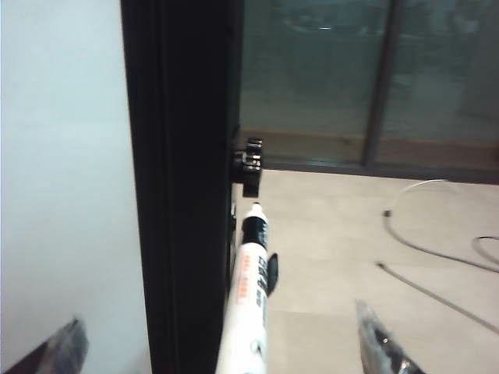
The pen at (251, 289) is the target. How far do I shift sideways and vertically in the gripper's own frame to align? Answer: 0.7 centimetres to the right / 2.5 centimetres down.
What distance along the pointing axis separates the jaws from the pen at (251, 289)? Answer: 3.4 centimetres.
